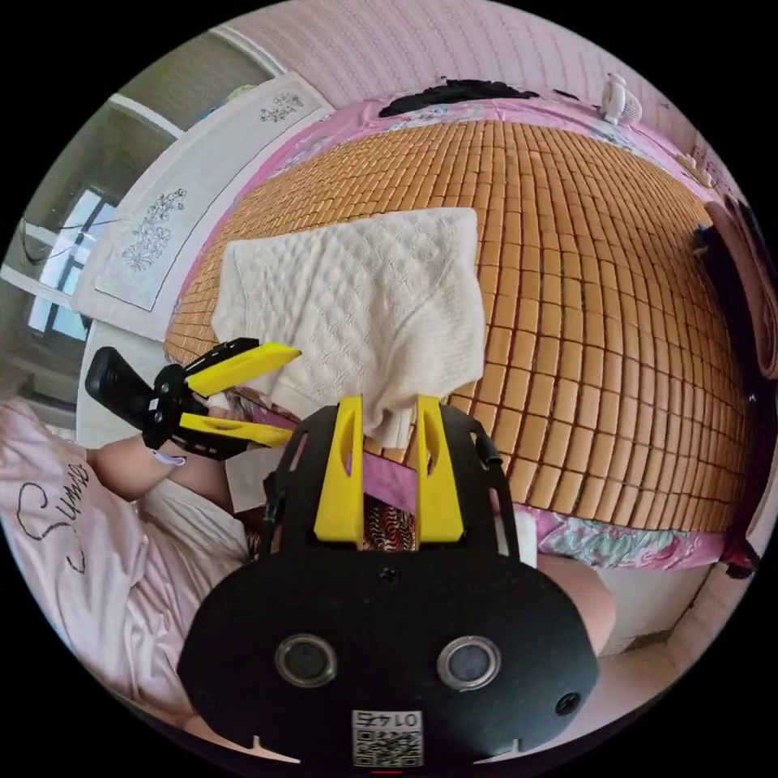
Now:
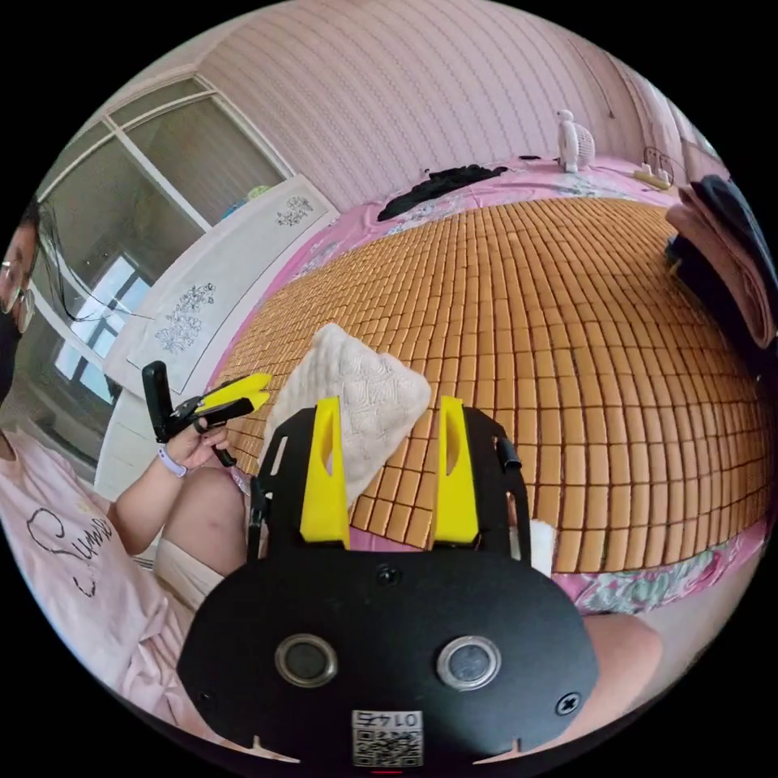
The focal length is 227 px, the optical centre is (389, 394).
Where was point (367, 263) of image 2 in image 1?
[361, 157]
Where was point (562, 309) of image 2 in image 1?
[578, 240]
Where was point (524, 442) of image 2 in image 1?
[518, 366]
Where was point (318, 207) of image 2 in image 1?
[309, 102]
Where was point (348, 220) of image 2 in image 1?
[343, 115]
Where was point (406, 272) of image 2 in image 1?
[407, 168]
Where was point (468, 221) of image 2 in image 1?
[485, 130]
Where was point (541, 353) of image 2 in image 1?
[550, 277]
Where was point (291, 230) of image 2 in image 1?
[275, 126]
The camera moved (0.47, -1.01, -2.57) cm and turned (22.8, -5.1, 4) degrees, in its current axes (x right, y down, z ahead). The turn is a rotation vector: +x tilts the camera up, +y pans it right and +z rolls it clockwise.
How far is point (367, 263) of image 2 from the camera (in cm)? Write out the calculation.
Match in image 1: (361, 157)
Lens distortion: too large to triangulate
Estimated depth ≈ 71.3 cm
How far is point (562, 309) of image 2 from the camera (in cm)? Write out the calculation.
Match in image 1: (578, 240)
Lens distortion: too large to triangulate
Estimated depth ≈ 28.2 cm
